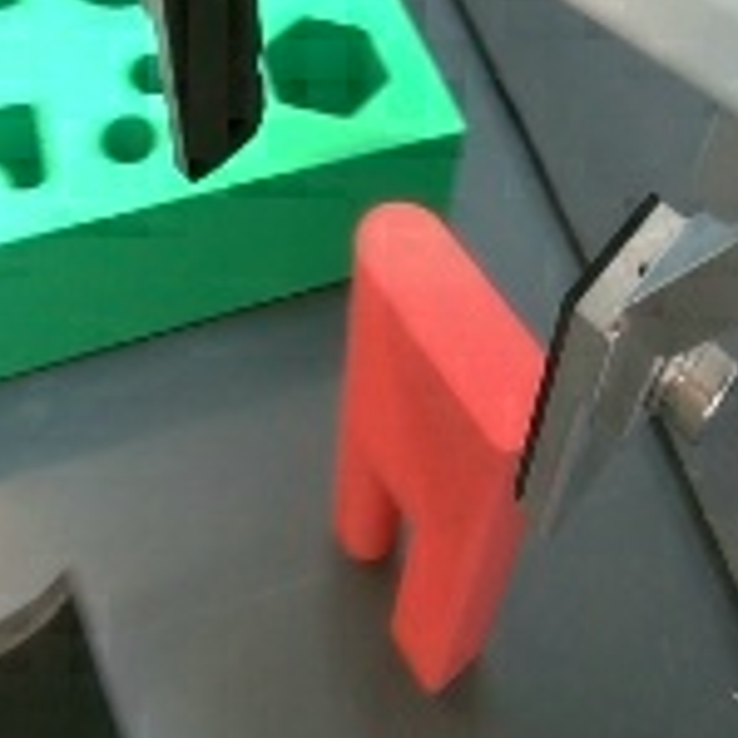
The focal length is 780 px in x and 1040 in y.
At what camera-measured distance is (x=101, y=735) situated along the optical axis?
0.213 m

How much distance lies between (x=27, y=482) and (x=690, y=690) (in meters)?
0.233

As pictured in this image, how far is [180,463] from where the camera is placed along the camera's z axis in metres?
0.277

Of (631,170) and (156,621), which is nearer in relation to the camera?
(156,621)

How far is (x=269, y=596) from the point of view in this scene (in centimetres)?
25.5

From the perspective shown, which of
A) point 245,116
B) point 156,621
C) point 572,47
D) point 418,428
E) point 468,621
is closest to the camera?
point 245,116

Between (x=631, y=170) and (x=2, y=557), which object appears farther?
(x=631, y=170)

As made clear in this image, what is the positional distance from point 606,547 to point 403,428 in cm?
11.4

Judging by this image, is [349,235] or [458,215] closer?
[349,235]

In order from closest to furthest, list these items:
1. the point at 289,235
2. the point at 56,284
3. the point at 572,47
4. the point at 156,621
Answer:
the point at 156,621 → the point at 56,284 → the point at 289,235 → the point at 572,47

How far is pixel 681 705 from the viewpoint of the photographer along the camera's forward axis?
252 millimetres

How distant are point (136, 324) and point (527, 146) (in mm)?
201

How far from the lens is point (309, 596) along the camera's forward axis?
257 millimetres

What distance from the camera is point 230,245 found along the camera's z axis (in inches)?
11.54

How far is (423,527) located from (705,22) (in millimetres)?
149

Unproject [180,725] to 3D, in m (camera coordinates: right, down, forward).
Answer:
(-0.058, 0.083, 0.231)

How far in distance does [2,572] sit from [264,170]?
0.454 ft

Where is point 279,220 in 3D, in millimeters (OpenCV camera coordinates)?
(-34, -42, 296)

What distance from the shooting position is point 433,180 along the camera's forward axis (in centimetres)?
31.5

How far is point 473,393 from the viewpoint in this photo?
0.175 metres

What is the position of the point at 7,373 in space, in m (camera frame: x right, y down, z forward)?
(-0.136, 0.001, 0.285)

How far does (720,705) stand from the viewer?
0.831 feet

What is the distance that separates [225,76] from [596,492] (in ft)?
0.636
